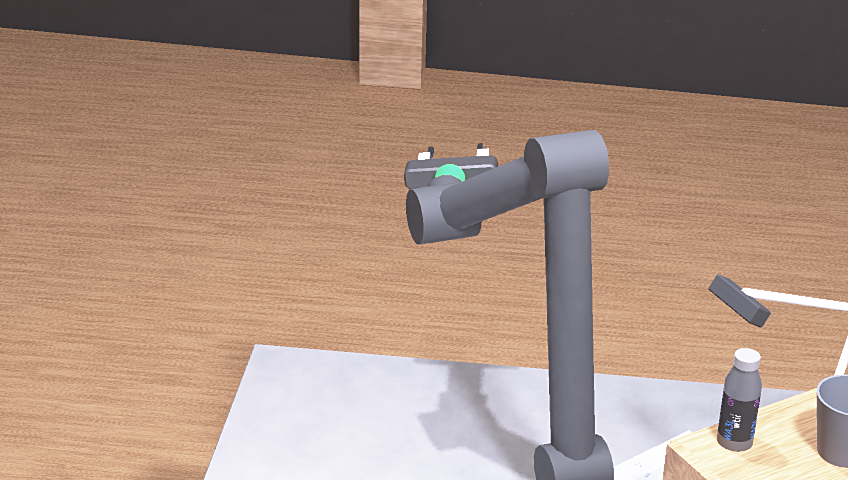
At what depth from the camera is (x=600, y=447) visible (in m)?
2.206

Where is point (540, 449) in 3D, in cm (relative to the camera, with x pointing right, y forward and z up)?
(16.2, 221.5, -29.2)

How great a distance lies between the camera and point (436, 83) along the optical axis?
5205 millimetres

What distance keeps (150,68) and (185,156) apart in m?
0.659

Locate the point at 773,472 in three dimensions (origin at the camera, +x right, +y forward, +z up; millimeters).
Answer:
(418, 1898, -278)

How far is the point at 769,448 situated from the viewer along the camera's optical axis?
193.9cm

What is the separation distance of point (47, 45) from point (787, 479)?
4023 millimetres

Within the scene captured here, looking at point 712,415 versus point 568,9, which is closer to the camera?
point 712,415

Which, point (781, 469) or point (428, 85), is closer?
point (781, 469)

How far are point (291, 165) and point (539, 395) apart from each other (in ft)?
7.434

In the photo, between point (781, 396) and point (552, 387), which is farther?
point (781, 396)

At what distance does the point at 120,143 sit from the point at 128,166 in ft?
0.509

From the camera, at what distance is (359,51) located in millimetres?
5326

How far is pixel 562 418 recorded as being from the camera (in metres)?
2.174

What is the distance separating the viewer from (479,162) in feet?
7.881

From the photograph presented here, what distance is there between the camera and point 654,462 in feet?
7.630

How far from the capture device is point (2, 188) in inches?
177.97
